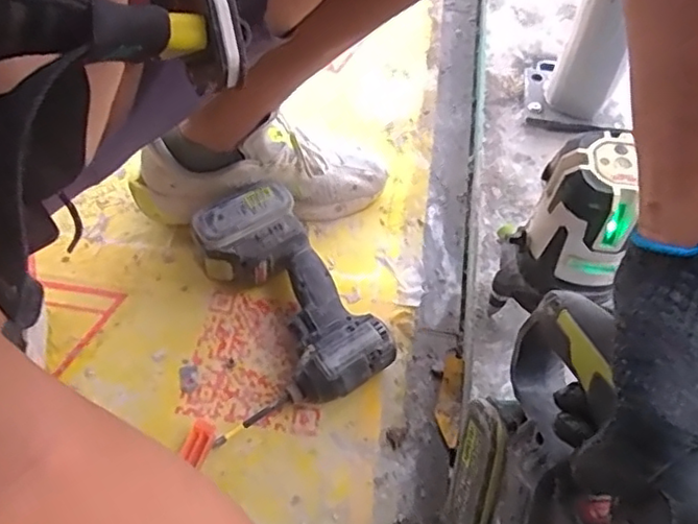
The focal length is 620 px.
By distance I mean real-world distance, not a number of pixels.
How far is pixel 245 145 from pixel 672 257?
1.507 ft

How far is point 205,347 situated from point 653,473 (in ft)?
1.549

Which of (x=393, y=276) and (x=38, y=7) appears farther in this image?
(x=393, y=276)

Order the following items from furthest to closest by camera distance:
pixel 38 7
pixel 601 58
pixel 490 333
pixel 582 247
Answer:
pixel 601 58
pixel 490 333
pixel 582 247
pixel 38 7

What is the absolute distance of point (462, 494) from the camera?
1.377ft

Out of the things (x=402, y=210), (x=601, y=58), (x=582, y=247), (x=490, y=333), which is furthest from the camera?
(x=402, y=210)

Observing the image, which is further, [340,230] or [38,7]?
[340,230]

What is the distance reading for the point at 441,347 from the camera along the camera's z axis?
2.161 feet

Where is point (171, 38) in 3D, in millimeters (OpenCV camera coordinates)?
(-59, -75, 207)

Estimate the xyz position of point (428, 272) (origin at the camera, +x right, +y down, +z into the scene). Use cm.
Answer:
(9.0, 1.2, 70.8)

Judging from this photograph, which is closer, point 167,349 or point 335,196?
point 167,349

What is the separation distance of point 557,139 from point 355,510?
0.480 metres

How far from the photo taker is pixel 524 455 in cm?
37.2

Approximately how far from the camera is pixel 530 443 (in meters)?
0.374

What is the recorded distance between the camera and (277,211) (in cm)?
66.1

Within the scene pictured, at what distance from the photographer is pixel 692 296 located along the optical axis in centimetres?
26.4

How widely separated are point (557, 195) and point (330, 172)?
0.309 meters

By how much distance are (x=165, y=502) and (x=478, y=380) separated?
0.334 meters

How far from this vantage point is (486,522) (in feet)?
1.312

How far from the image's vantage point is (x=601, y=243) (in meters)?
0.471

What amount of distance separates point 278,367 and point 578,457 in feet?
1.269

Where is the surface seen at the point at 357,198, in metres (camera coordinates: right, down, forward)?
(0.010, -0.076, 0.744)

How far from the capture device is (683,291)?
26.6cm
